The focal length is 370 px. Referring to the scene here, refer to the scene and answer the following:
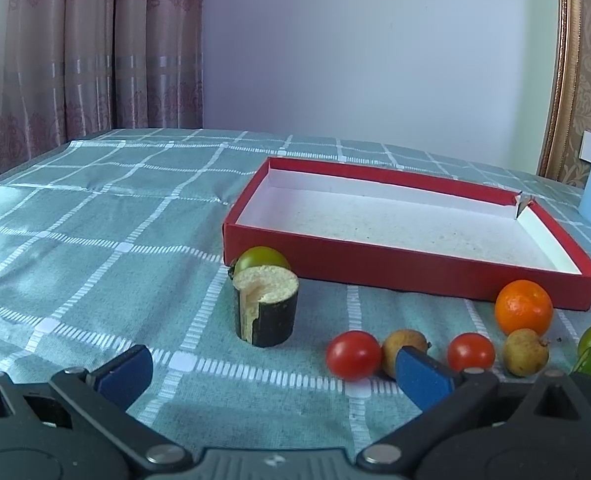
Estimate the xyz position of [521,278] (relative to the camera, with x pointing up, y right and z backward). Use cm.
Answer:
(-2.5, 16.4, -23.0)

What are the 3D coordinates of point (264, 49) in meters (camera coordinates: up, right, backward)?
(0.676, -0.102, -1.182)

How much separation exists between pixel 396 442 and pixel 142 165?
480mm

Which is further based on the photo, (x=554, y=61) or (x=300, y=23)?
(x=300, y=23)

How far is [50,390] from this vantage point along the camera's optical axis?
77 mm

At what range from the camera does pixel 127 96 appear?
3.151 ft

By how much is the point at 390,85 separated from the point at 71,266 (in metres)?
1.11

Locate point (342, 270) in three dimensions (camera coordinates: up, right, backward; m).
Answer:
(-0.020, 0.031, -0.247)

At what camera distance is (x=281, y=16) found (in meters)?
1.11

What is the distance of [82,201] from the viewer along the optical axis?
0.34m

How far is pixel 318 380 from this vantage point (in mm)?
176

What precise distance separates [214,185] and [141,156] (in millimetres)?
174

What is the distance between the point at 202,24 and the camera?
1200 mm

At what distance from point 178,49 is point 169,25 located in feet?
0.35

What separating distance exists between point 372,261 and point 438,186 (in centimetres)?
21.3

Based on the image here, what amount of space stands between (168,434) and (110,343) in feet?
0.23

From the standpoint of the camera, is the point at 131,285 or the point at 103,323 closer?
the point at 103,323

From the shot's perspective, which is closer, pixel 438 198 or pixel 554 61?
pixel 438 198

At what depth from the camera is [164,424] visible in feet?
0.46

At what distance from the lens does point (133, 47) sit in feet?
2.96

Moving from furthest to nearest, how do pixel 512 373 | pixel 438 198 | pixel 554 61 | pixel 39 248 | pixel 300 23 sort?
pixel 300 23 → pixel 554 61 → pixel 438 198 → pixel 39 248 → pixel 512 373

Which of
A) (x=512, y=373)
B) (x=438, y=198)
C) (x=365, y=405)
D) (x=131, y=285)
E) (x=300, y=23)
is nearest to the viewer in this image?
(x=365, y=405)

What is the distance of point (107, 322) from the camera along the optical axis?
0.634 feet
